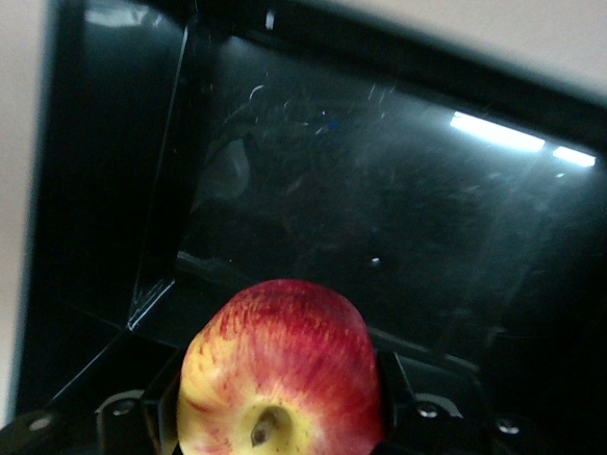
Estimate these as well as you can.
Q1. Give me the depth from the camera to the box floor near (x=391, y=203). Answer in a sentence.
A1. The box floor near (x=391, y=203) lies at roughly 25.0 cm from the camera.

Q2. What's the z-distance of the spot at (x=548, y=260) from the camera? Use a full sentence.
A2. The distance from the camera to the spot at (x=548, y=260) comes out to 25.0 cm.

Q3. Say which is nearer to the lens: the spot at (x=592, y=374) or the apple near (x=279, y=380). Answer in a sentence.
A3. Weighing the spot at (x=592, y=374) against the apple near (x=279, y=380) for camera distance, the nearer is the apple near (x=279, y=380).

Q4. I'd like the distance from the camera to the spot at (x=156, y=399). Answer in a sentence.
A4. From where the picture was taken, the spot at (x=156, y=399) is about 11.9 cm away.

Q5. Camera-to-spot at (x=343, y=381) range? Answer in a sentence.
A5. In camera coordinates, the spot at (x=343, y=381) has a depth of 12.2 cm.

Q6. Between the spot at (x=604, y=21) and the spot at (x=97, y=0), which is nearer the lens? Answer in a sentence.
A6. Depth-wise, of the spot at (x=97, y=0) and the spot at (x=604, y=21), the nearer is the spot at (x=97, y=0).

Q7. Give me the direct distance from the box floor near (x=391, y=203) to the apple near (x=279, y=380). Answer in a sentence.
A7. distance from the box floor near (x=391, y=203) to the apple near (x=279, y=380) is roughly 15.6 cm

